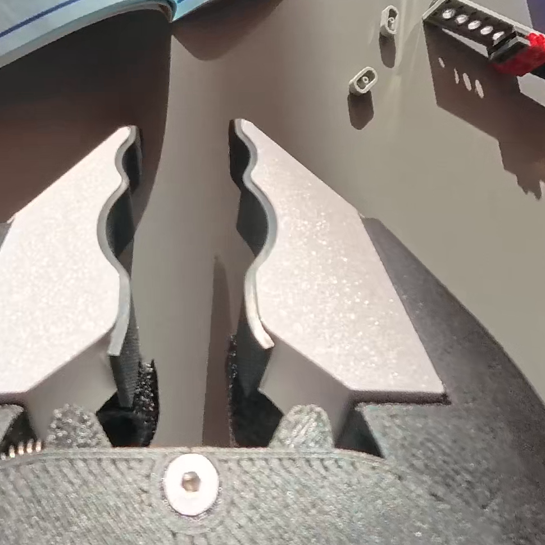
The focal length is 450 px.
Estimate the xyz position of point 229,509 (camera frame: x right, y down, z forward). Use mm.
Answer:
(-6, 24, 55)

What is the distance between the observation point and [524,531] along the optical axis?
0.063m

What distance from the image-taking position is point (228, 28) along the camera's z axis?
0.543ft

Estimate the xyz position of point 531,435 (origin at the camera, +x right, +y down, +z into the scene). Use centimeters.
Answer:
(3.1, 1.9, 7.1)

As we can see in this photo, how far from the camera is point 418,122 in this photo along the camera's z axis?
0.214 m

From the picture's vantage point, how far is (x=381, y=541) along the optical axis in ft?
0.182

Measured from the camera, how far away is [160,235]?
0.145 meters

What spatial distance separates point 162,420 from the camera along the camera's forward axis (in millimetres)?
142

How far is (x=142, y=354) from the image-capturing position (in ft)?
0.460

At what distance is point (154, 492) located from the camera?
0.178 feet

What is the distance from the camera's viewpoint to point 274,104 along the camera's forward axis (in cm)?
17.4
